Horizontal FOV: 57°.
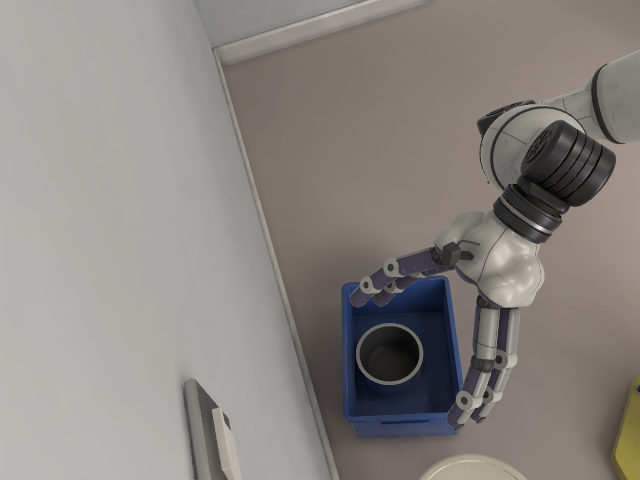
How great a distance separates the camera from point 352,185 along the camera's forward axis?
213.0 cm

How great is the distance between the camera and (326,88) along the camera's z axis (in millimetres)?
2461

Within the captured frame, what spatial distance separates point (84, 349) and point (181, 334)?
0.620ft

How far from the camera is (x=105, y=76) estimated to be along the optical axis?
49.0 cm

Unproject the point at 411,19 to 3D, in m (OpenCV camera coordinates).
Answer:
(0.407, -0.982, 2.638)

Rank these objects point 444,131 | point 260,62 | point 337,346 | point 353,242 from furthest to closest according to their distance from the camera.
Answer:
1. point 260,62
2. point 444,131
3. point 353,242
4. point 337,346

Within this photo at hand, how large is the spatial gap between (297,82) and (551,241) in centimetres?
124.7

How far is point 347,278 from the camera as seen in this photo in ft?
6.251

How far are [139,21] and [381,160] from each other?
147.9 cm

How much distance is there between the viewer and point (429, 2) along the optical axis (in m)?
2.689

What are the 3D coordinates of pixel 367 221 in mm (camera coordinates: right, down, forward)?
(162, -63, 2025)

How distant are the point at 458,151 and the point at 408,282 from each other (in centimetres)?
132.0

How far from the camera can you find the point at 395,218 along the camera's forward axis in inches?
79.26

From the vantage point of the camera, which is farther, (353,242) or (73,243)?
(353,242)

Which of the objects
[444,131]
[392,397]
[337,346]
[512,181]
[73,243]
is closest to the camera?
[73,243]

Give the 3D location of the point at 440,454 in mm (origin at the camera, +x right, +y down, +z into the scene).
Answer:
(314, 560, 1545)

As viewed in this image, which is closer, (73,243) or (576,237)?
(73,243)

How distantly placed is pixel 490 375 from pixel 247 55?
218.8 centimetres

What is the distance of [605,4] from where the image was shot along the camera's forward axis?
248.2 cm

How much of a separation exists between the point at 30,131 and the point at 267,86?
2.315 meters

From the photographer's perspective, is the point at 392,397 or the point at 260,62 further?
the point at 260,62

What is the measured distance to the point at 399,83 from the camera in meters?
2.405

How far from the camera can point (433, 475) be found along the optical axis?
3.596 ft
